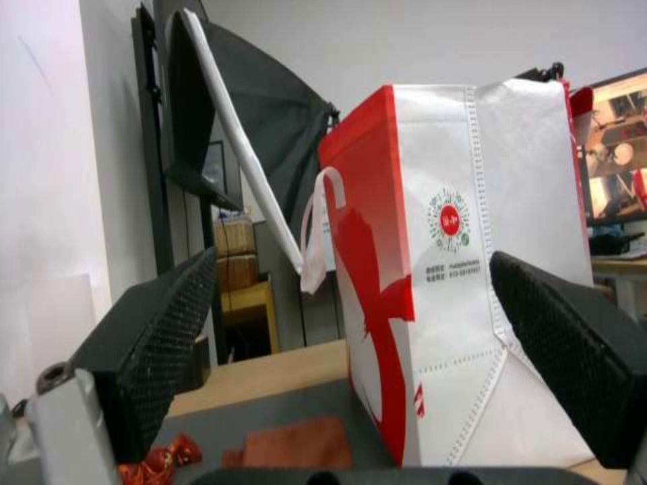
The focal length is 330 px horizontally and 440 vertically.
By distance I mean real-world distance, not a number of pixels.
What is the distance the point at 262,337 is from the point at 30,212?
1.732m

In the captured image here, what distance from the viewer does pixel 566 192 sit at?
322 millimetres

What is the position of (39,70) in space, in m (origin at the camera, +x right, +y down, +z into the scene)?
(-0.727, -0.337, 0.834)

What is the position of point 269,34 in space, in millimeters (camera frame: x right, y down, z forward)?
(-462, -1342, 2773)

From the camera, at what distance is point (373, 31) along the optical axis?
274.7 centimetres

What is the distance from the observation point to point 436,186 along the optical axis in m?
0.304

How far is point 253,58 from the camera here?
3.488 ft

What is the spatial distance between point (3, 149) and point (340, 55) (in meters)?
2.375

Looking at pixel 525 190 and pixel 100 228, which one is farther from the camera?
pixel 100 228

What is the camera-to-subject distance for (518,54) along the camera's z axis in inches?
106.89

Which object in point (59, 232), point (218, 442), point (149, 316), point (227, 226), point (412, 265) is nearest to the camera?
point (149, 316)

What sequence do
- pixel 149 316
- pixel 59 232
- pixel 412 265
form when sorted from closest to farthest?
pixel 149 316 < pixel 412 265 < pixel 59 232

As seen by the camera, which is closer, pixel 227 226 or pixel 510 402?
pixel 510 402

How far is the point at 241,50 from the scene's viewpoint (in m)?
1.045

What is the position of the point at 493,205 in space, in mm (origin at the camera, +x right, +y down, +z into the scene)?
(162, -29, 315)

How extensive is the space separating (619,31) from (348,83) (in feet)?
7.326

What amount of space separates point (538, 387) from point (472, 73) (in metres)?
2.874

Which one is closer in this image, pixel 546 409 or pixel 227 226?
pixel 546 409

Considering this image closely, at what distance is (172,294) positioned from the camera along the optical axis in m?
0.091

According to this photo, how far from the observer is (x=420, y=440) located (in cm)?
29.8

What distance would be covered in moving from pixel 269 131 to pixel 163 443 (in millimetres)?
732

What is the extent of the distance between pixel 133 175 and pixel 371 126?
3.039 feet

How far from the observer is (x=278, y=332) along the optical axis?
273.4 centimetres
